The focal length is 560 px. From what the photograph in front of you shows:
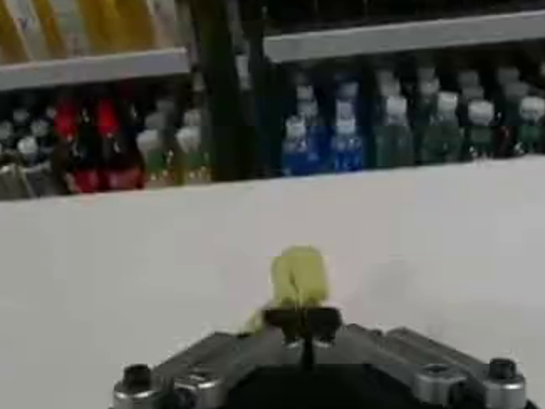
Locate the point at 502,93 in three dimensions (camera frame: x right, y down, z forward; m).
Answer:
(0.386, -0.187, 0.918)

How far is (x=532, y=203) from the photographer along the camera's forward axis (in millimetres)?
329

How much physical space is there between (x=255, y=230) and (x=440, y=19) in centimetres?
58.8

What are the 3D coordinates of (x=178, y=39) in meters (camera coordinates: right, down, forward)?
(-0.141, -0.250, 0.842)

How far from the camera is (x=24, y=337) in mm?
293

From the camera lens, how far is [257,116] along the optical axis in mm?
832

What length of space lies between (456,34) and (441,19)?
0.033 metres

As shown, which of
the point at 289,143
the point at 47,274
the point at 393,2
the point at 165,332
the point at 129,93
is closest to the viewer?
the point at 165,332

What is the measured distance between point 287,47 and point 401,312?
0.611 metres

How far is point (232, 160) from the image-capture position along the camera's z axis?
0.837 metres

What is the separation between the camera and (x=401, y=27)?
0.802 m

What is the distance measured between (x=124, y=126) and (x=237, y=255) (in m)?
0.710

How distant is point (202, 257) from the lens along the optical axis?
329mm

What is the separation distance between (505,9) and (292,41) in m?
0.310

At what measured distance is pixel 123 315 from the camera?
29.6 centimetres

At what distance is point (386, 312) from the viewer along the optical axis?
274 mm

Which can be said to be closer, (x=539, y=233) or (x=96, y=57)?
(x=539, y=233)

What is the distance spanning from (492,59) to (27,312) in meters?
0.937

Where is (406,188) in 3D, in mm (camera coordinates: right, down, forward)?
(87, -10, 359)

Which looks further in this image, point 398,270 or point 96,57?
point 96,57

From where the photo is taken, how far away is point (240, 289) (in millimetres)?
302

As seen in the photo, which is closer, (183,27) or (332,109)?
(183,27)

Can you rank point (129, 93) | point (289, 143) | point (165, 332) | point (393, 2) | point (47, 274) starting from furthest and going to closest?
point (129, 93)
point (289, 143)
point (393, 2)
point (47, 274)
point (165, 332)
